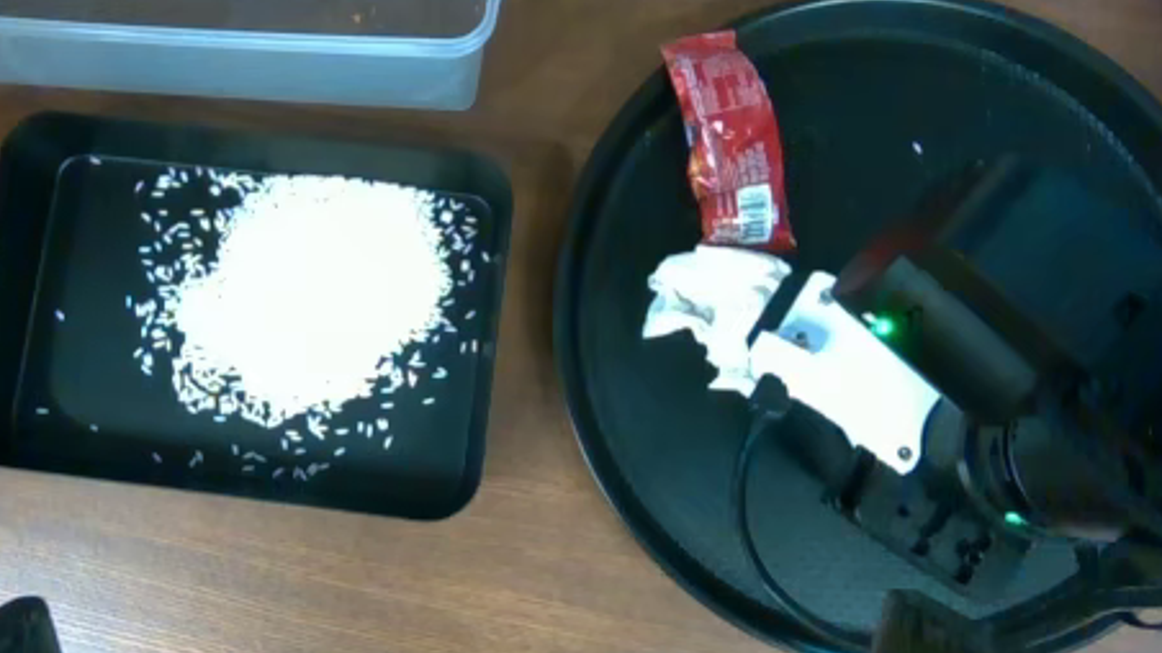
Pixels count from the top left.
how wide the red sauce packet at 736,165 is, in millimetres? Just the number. 46
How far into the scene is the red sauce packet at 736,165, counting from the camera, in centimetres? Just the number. 43.2
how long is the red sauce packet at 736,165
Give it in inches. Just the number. 4.7
